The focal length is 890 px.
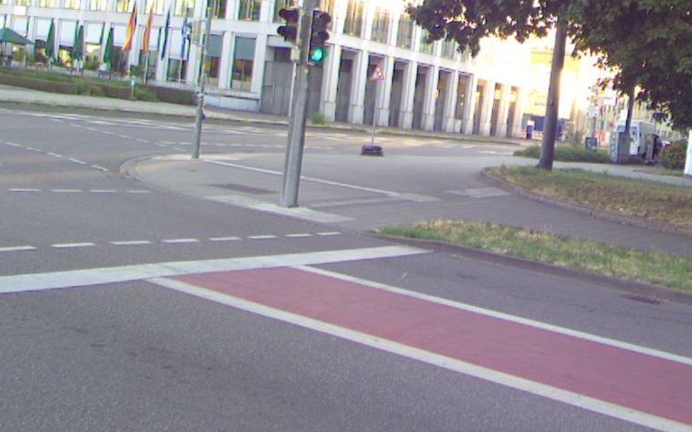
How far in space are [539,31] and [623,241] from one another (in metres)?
4.79

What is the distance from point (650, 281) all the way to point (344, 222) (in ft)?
16.4

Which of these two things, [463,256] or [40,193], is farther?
[40,193]

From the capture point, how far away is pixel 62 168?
17.0 metres

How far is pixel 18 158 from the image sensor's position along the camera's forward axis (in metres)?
17.5

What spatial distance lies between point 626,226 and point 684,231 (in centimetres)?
108

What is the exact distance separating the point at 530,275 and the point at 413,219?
4275 millimetres

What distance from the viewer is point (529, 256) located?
11.5 m

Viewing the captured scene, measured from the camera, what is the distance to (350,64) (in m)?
79.5

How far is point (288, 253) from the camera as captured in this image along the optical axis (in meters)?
10.4

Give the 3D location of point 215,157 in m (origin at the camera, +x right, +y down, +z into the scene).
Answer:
(-3.26, -1.47, 23.04)

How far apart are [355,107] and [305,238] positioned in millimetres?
63652

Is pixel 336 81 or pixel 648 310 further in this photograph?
pixel 336 81

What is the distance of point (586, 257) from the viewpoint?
464 inches

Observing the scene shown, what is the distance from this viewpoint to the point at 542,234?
14.1 metres

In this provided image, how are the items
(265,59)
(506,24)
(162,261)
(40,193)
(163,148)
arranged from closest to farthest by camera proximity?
(162,261) → (40,193) → (506,24) → (163,148) → (265,59)

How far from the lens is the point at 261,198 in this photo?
626 inches

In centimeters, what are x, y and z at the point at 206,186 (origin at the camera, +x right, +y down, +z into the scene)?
(-253, -54, 1682)

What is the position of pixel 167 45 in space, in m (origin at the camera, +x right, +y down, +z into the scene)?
(-13.42, -12.56, 68.61)

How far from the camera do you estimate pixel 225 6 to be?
73.4 meters

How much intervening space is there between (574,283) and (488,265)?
1.19 meters

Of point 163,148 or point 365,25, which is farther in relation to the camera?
point 365,25

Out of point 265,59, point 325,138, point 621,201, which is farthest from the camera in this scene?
point 265,59
